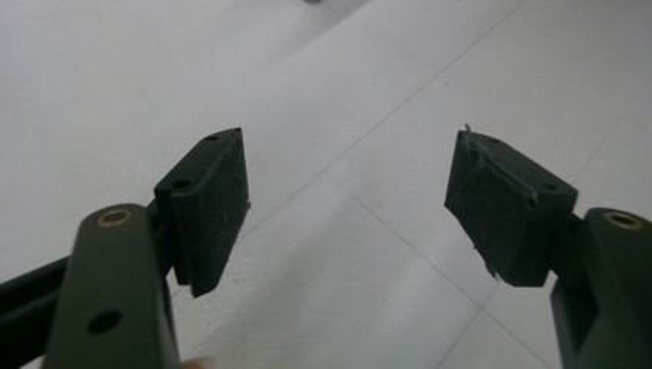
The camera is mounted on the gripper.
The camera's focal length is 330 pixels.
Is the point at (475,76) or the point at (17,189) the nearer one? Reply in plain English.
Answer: Measured from the camera, the closer of the point at (475,76) and the point at (17,189) is the point at (17,189).
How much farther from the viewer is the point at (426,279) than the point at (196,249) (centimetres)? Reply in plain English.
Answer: The range offset of the point at (426,279) beyond the point at (196,249) is 6.0 cm.
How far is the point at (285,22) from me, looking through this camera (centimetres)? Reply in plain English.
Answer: The point at (285,22) appears at a camera distance of 22.6 cm.
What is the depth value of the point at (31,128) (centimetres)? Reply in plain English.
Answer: The camera sees the point at (31,128) at a depth of 18.0 cm.
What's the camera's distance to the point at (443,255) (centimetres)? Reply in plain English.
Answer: The z-distance from the camera to the point at (443,255) is 14.8 cm.
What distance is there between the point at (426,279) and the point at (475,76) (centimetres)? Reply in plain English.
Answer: distance from the point at (426,279) to the point at (475,76) is roughly 13.0 cm
